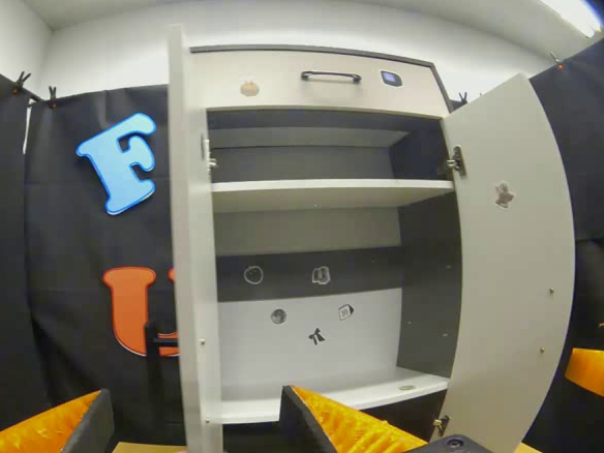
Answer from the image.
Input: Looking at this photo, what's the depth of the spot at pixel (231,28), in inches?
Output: roughly 55.1 inches
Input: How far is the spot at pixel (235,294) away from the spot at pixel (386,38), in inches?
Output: roughly 70.3 inches
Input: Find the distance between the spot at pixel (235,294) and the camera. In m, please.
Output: roughly 0.721 meters
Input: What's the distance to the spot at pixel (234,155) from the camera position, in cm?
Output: roughly 73.6 centimeters
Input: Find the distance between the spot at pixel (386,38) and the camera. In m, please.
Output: roughly 1.591 meters
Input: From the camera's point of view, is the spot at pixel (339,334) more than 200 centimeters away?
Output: no
